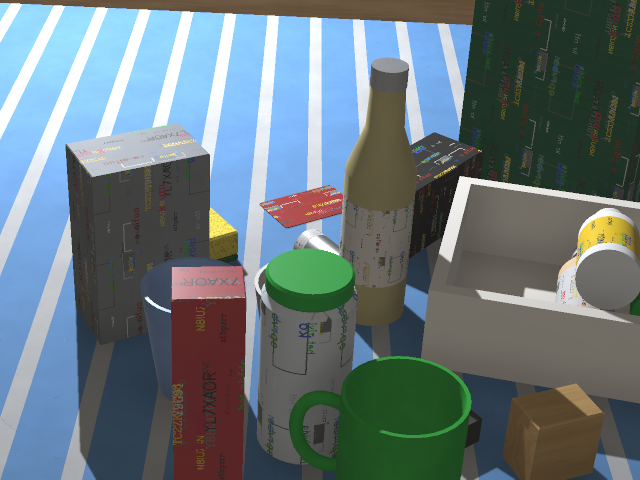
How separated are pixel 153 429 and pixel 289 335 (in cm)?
16.0

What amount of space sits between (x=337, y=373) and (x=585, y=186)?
41.6 centimetres

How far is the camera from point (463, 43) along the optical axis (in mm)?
1638

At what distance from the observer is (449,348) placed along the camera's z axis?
101.7cm

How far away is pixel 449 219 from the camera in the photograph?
109.1cm

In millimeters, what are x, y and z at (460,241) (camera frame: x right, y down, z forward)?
(127, 1, 1127)

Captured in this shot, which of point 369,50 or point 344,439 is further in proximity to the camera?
point 369,50

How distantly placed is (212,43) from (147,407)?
73.5cm

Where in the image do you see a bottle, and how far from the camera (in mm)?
(380, 199), 1011 mm

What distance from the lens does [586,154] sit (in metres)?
1.171

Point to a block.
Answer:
[553,434]

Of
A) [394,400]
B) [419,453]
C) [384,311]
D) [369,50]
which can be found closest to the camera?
[419,453]

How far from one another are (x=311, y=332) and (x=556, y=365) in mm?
251

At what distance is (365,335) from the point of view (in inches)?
41.91

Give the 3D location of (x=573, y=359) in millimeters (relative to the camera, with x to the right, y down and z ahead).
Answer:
(203, 96, 996)

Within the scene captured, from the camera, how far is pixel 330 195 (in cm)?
126.9

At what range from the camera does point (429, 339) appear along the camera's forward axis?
1017 mm

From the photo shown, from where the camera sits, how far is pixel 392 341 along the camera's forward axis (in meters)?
1.059

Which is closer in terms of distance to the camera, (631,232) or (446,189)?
(631,232)
